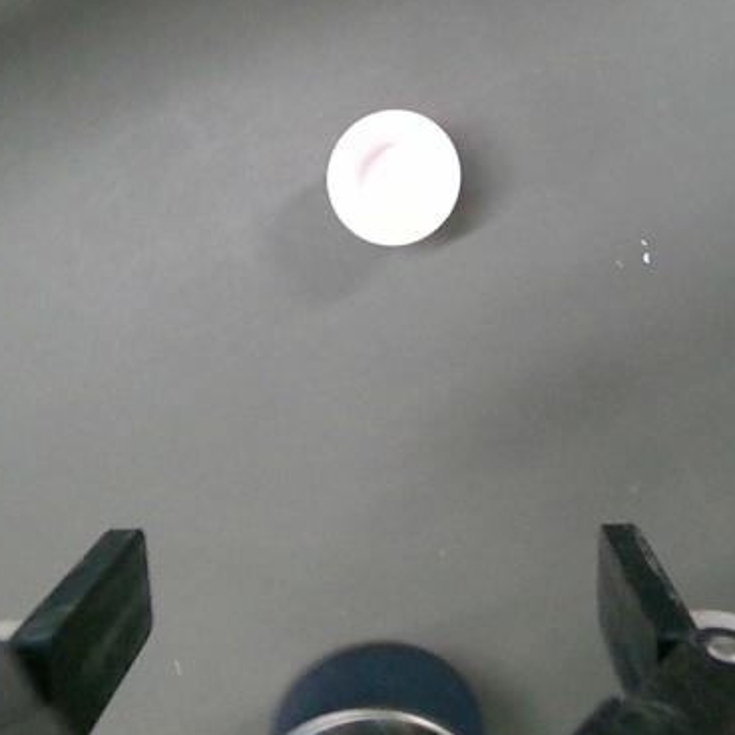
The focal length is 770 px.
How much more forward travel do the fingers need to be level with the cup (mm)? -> 309
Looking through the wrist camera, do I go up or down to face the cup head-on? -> up
